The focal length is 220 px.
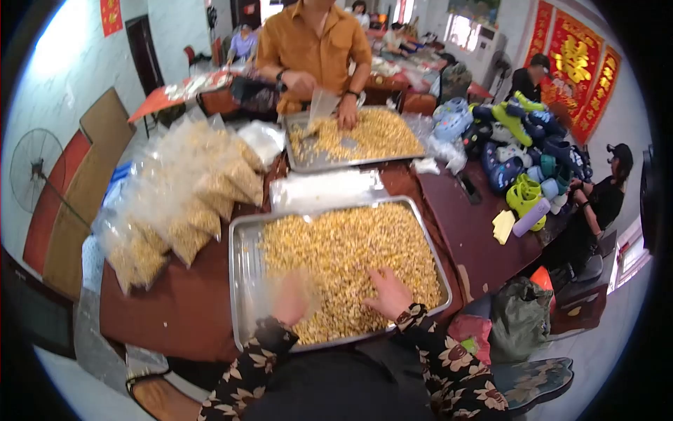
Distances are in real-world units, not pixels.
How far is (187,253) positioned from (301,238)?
368mm

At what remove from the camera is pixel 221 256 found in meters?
0.612

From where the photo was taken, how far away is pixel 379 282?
1.397ft

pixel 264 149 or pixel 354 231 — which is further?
pixel 264 149

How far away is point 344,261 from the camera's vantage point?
1.681 feet

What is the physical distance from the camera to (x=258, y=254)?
60.1 centimetres

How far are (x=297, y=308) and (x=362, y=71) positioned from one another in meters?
1.011

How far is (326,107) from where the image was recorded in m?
0.879

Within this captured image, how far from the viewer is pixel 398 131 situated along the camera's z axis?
2.763ft

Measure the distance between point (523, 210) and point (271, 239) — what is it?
107.4 centimetres

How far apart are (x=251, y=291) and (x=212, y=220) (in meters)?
0.252

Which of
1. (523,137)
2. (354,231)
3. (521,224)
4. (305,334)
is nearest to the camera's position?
(305,334)

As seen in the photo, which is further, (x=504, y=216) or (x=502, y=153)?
(x=502, y=153)

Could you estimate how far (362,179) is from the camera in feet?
2.525

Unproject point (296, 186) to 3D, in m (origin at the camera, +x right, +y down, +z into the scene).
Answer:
(-0.105, -0.047, 0.711)

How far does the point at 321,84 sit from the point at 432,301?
2.990 ft

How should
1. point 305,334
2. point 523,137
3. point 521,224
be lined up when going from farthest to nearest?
point 523,137 > point 521,224 > point 305,334

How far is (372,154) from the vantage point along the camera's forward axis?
2.795 feet

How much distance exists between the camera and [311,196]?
69.0cm

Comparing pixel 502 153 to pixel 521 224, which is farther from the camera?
pixel 502 153

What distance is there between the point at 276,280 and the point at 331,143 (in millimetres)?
590

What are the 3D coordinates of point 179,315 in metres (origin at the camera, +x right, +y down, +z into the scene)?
(-0.451, 0.349, 0.472)

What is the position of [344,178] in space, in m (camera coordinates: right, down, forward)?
(0.059, -0.076, 0.756)
